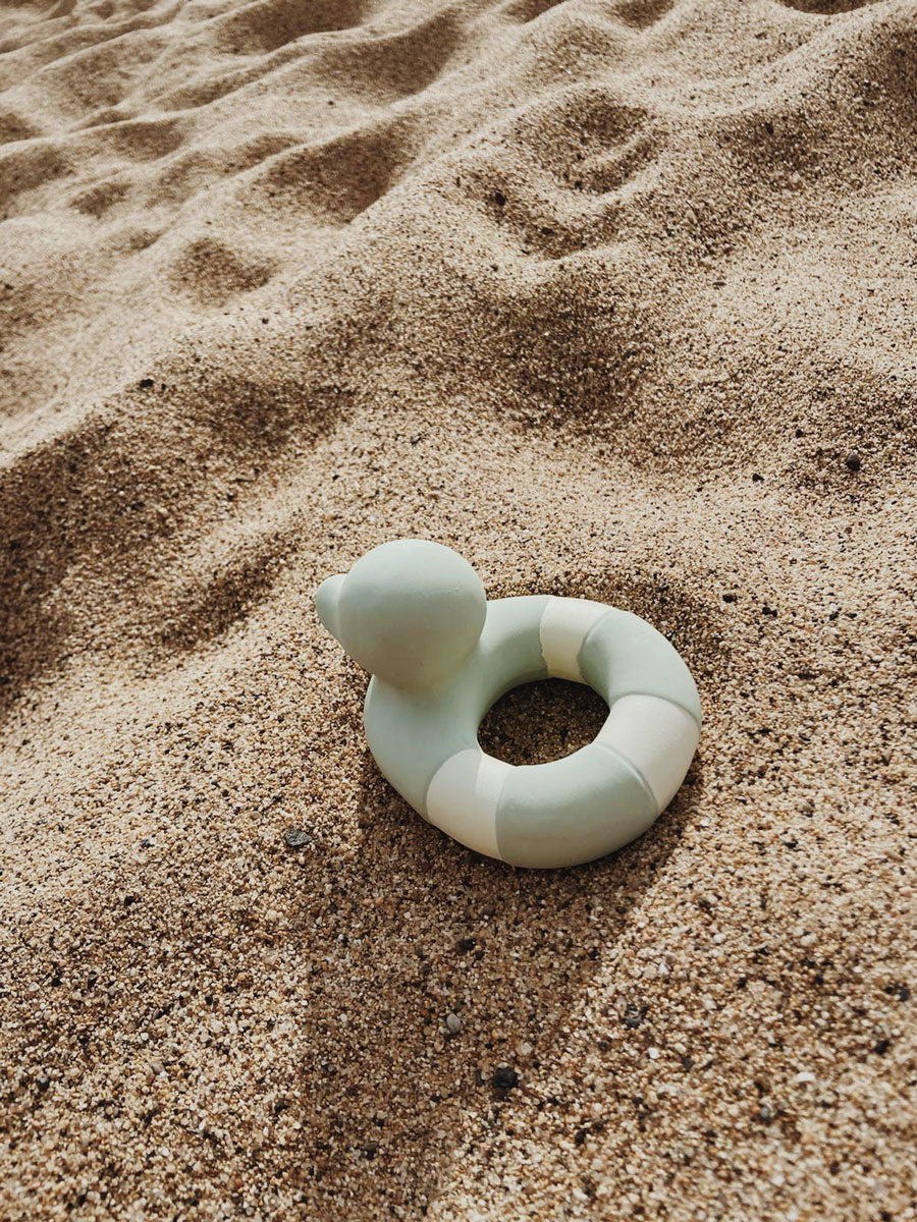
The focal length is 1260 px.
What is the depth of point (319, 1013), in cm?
27.5
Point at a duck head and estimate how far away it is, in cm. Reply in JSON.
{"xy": [406, 611], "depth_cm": 27.7}
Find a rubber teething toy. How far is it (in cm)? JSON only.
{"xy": [473, 671], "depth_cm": 29.8}
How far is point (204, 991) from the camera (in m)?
0.282
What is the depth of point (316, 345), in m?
0.422
